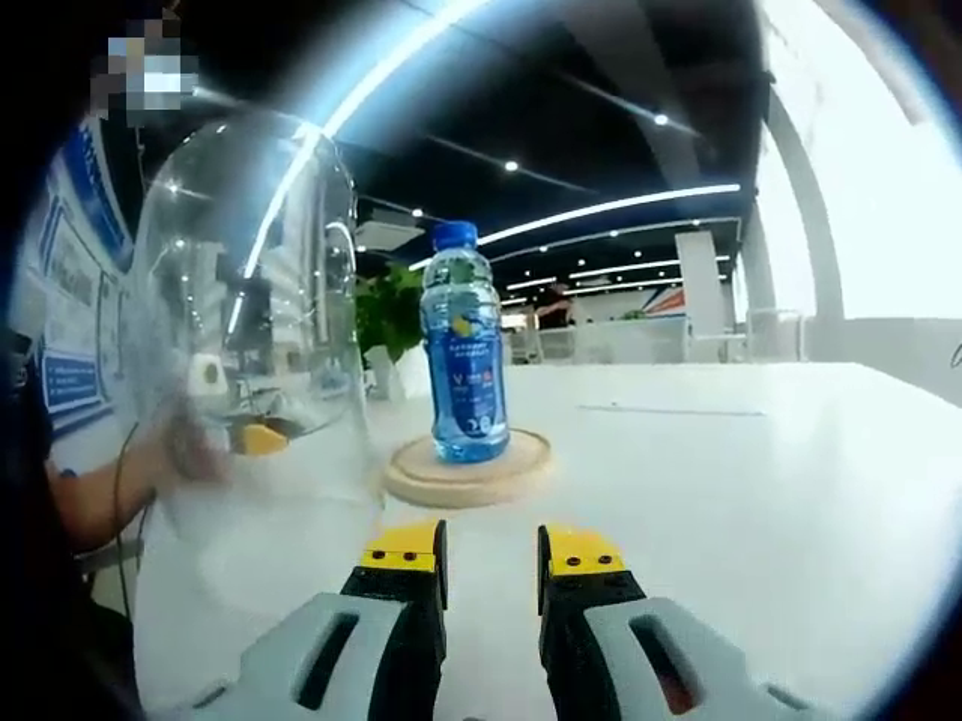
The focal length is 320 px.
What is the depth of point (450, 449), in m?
0.268
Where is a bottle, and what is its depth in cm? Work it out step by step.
Position in the image: (459, 301)
Endpoints: (426, 345), (501, 339)
Span in pixels = √((501 − 426)² + (345 − 339)²) = 75 px
Actual span ≈ 6.2 cm
Distance from the camera = focal length × actual span ÷ span in pixels = 320 × 6.2 ÷ 75 = 26.5 cm
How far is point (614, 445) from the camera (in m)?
0.312
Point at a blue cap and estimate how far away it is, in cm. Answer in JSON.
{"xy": [459, 233], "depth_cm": 25.5}
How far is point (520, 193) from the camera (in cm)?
338.4
